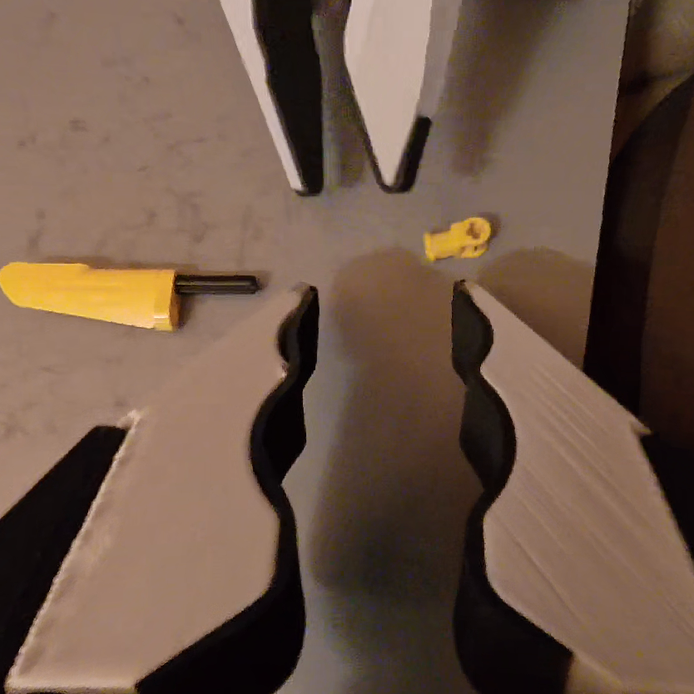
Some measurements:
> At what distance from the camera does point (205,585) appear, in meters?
Approximately 0.073 m.
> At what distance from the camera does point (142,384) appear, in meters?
Approximately 0.165 m.
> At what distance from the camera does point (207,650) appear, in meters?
Approximately 0.066 m.
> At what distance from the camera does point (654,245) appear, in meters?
Approximately 0.164 m.
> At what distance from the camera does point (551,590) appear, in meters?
Approximately 0.070 m.
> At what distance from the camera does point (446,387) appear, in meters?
Approximately 0.160 m.
